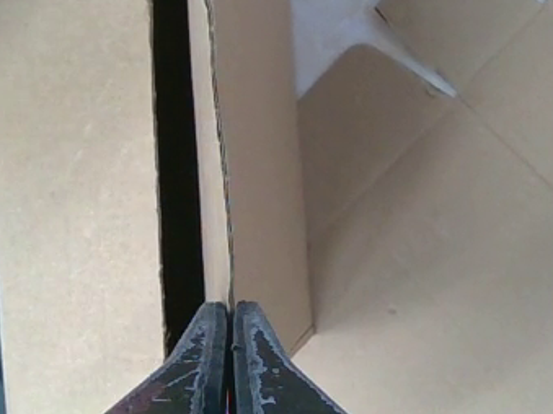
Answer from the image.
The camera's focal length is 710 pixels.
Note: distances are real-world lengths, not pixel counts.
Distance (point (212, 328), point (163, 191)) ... 8.0 centimetres
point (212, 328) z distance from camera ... 12.2 centimetres
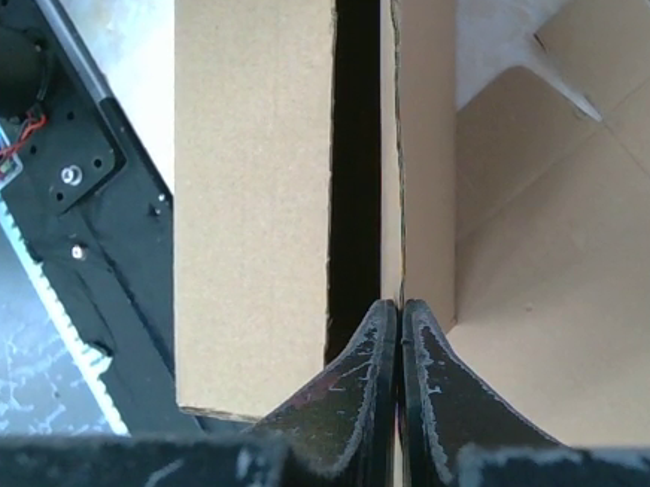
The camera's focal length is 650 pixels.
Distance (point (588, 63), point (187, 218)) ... 23.7 centimetres
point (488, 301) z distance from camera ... 36.4 centimetres
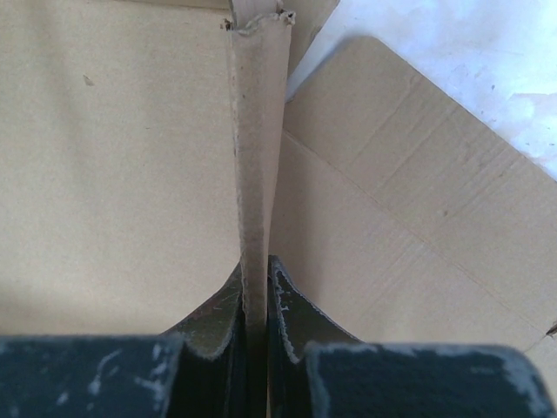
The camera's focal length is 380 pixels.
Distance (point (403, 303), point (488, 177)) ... 7.6 centimetres
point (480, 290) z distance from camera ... 19.3 centimetres
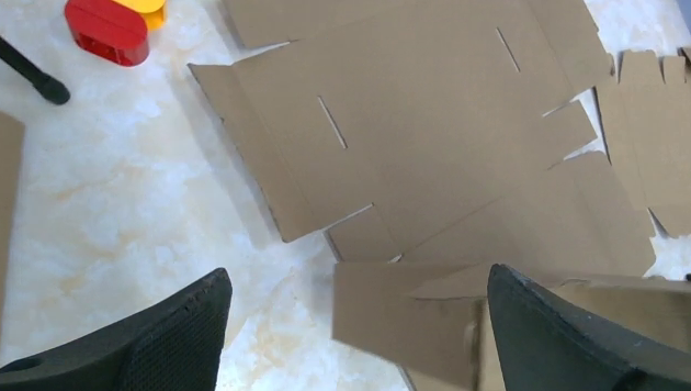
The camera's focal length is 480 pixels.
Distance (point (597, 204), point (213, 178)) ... 45.0 centimetres
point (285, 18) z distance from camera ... 48.7 centimetres
